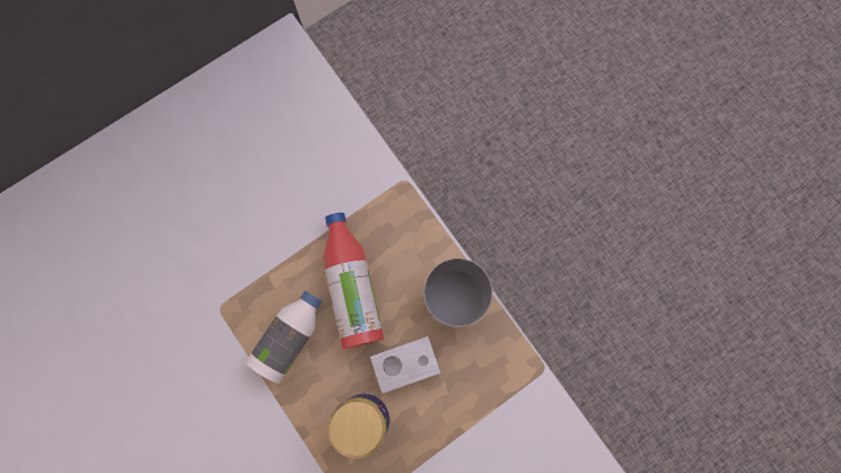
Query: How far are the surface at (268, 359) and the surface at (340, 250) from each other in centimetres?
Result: 18.0 centimeters.
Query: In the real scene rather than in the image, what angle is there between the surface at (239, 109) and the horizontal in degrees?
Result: 0°.
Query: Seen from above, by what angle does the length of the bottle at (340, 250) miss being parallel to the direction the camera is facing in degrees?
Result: 13°.
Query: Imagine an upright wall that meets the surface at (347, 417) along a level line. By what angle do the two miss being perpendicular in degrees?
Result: 0°.
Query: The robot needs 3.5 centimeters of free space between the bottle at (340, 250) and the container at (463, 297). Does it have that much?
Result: Yes.
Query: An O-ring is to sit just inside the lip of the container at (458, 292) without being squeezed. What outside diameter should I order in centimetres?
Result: 9.0 centimeters.
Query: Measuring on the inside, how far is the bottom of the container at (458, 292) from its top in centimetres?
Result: 9.7 centimeters.
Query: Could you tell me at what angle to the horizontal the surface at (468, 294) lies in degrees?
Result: 0°.
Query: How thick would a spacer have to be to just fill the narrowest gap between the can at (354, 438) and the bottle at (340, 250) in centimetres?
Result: 6.7 centimeters.
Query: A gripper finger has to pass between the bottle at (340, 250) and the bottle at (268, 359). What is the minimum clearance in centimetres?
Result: 1.4 centimeters.
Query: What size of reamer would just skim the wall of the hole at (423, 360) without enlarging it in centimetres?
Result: 1.5 centimeters.
